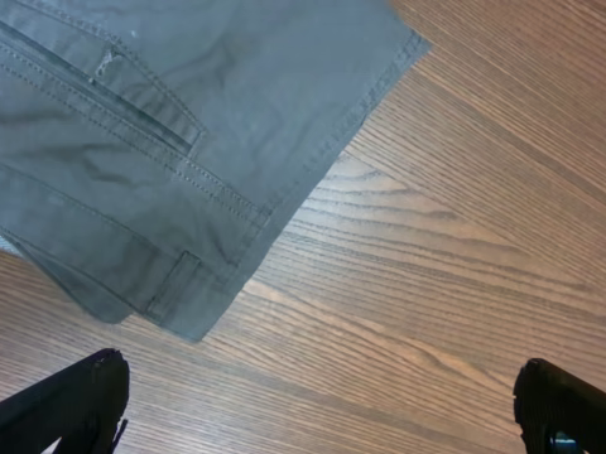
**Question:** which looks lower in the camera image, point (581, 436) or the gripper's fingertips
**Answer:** Point (581, 436)

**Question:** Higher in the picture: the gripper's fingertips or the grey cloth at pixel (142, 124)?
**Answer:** The grey cloth at pixel (142, 124)

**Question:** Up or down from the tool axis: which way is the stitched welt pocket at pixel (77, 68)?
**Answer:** Up

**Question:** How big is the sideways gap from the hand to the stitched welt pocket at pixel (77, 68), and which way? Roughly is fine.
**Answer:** Left 13 centimetres

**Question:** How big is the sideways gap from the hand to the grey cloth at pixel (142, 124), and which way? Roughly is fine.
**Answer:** Left 10 centimetres

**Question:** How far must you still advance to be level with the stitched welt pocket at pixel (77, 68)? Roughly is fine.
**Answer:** 16 centimetres

